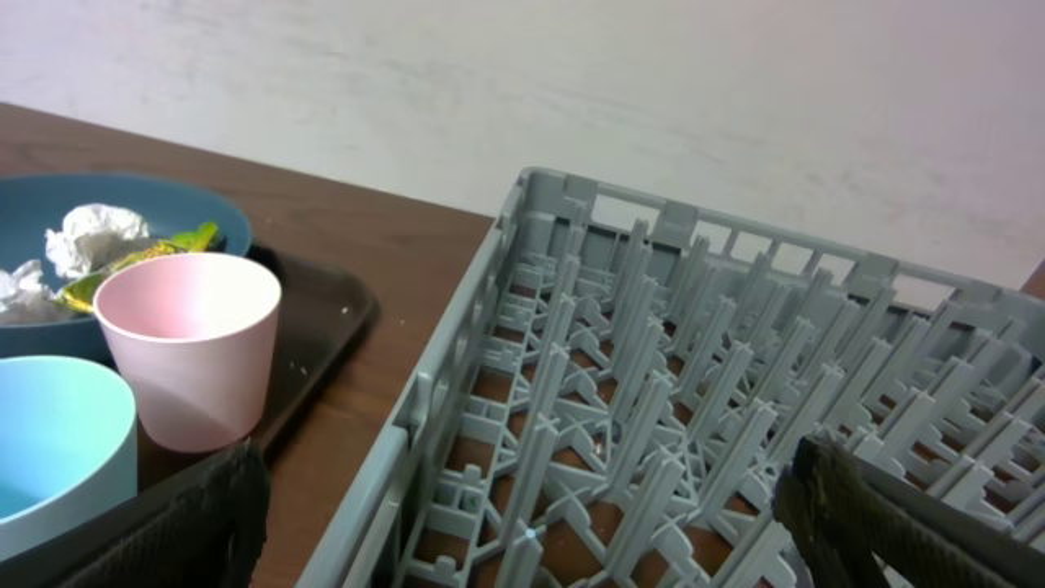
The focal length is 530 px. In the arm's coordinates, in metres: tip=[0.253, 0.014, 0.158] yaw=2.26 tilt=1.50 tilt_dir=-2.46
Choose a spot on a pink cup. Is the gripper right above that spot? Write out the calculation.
Pink cup: pixel (186, 309)
Spot straight below the gripper: below the picture
Error right in the picture ≈ -0.163 m
Error up in the picture ≈ 0.173 m
Picture right, in the arm's axes = (cos(yaw), sin(yaw)) = (cos(2.26), sin(2.26)) = (-0.636, 0.772)
Picture up, in the arm's axes = (-sin(yaw), cos(yaw)) = (-0.772, -0.636)
Move = error right × picture right + error up × picture up = -0.163 × (-0.636, 0.772) + 0.173 × (-0.772, -0.636) = (-0.030, -0.236) m
New position = tip + move = (0.253, 0.014) + (-0.030, -0.236) = (0.223, -0.222) m
Distance to move = √((-0.030)² + (-0.236)²) = 0.238 m
Lined up (within 0.02 m)? 0.238 ≥ 0.02, so no
